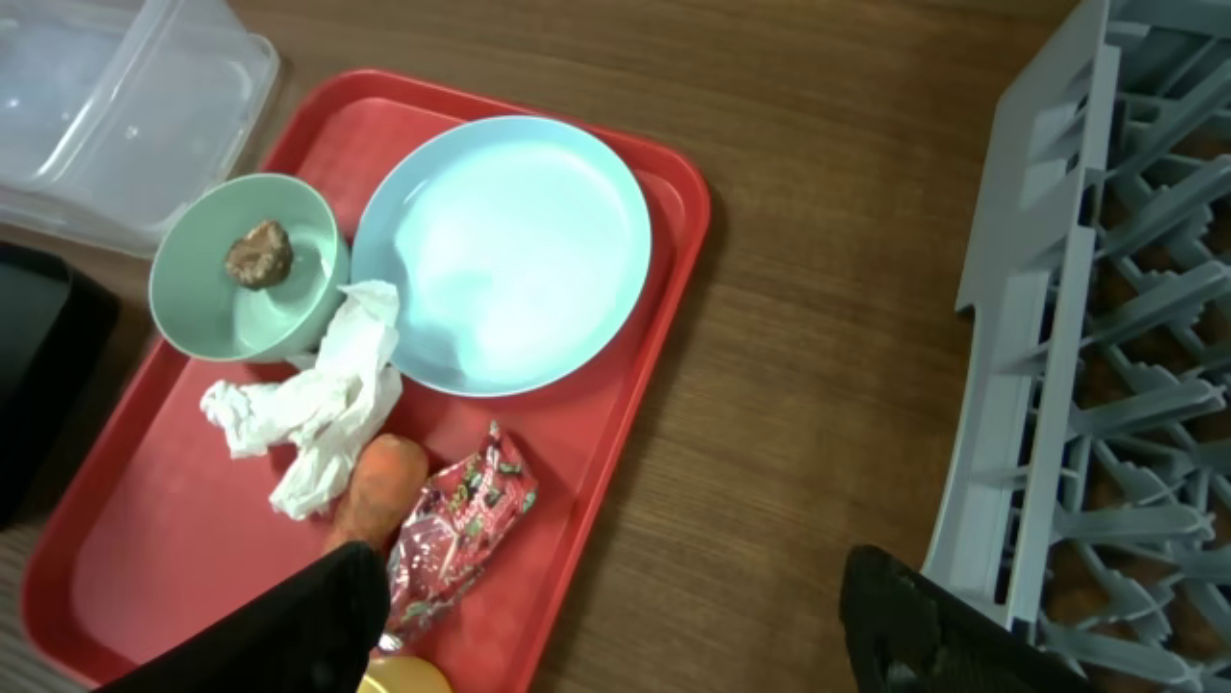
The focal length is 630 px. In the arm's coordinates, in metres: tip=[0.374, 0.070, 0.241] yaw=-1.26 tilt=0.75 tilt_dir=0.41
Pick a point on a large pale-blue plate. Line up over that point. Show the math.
Large pale-blue plate: at (502, 237)
Where the gripper would land: (650, 556)
Offset right in the picture ≈ -0.091 m
Offset up in the picture ≈ 0.190 m
Picture right, in the arm's axes = (cos(yaw), sin(yaw)) = (cos(-1.26), sin(-1.26)) = (0.306, -0.952)
Picture up, in the arm's axes = (-sin(yaw), cos(yaw)) = (0.952, 0.306)
Move = offset right × picture right + offset up × picture up = -0.091 × (0.306, -0.952) + 0.190 × (0.952, 0.306) = (0.153, 0.145) m
Target = tip + move = (0.374, 0.070) + (0.153, 0.145) = (0.527, 0.215) m
Length of the move = √(0.153² + 0.145²) = 0.211 m
Lined up before the move (within 0.02 m)? 0.211 ≥ 0.02, so no
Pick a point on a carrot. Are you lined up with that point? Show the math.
Carrot: at (391, 470)
Where the gripper would land: (650, 556)
Offset right in the picture ≈ -0.134 m
Offset up in the picture ≈ 0.041 m
Picture right, in the arm's axes = (cos(yaw), sin(yaw)) = (cos(-1.26), sin(-1.26)) = (0.306, -0.952)
Picture up, in the arm's axes = (-sin(yaw), cos(yaw)) = (0.952, 0.306)
Move = offset right × picture right + offset up × picture up = -0.134 × (0.306, -0.952) + 0.041 × (0.952, 0.306) = (-0.002, 0.140) m
Target = tip + move = (0.374, 0.070) + (-0.002, 0.140) = (0.372, 0.210) m
Length of the move = √((-0.002)² + 0.140²) = 0.140 m
Lined up (within 0.02 m)? 0.140 ≥ 0.02, so no
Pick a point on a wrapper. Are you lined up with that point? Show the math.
Wrapper: at (476, 499)
Where the gripper would land: (650, 556)
Offset right in the picture ≈ -0.093 m
Offset up in the picture ≈ 0.028 m
Picture right, in the arm's axes = (cos(yaw), sin(yaw)) = (cos(-1.26), sin(-1.26)) = (0.306, -0.952)
Picture up, in the arm's axes = (-sin(yaw), cos(yaw)) = (0.952, 0.306)
Move = offset right × picture right + offset up × picture up = -0.093 × (0.306, -0.952) + 0.028 × (0.952, 0.306) = (-0.002, 0.097) m
Target = tip + move = (0.374, 0.070) + (-0.002, 0.097) = (0.372, 0.167) m
Length of the move = √((-0.002)² + 0.097²) = 0.097 m
Lined up (within 0.02 m)? 0.097 ≥ 0.02, so no
